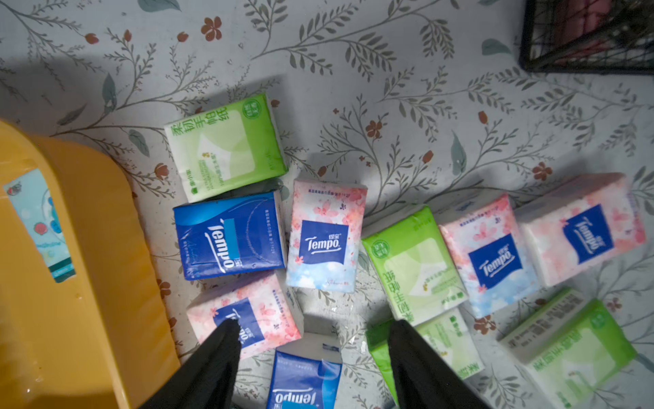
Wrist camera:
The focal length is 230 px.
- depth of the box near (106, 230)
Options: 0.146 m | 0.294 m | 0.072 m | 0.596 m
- 0.146 m
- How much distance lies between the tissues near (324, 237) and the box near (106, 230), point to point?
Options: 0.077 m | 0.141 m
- 0.141 m
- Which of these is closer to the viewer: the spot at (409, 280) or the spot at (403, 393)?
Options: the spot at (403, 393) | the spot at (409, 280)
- the spot at (403, 393)
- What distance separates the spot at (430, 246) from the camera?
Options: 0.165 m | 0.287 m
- 0.165 m
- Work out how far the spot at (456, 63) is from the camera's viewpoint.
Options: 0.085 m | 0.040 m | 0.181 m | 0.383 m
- 0.181 m
